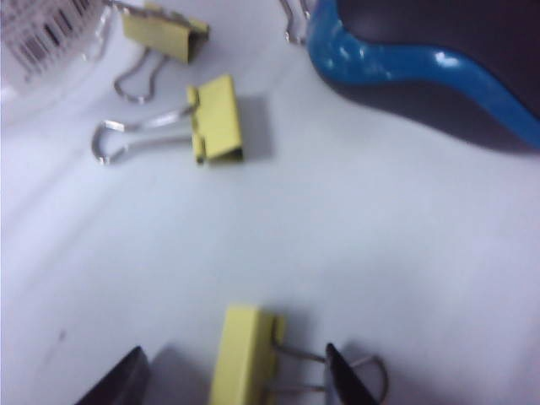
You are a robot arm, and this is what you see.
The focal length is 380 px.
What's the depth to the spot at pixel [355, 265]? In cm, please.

The distance from the camera to the spot at pixel [355, 265] is 11.6 centimetres.

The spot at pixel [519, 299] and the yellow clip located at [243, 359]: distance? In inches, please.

As the crow flies, the spot at pixel [519, 299] to the yellow clip located at [243, 359] is 3.3 inches.

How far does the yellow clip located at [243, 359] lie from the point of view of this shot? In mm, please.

In this image, the depth of the yellow clip located at [243, 359] is roughly 93 millimetres.

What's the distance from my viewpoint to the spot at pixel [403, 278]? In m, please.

The camera sees the spot at pixel [403, 278] at a depth of 0.115 metres.

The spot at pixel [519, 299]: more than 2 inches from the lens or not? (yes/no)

Yes.

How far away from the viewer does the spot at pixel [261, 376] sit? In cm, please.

The spot at pixel [261, 376] appears at a camera distance of 9.9 centimetres.

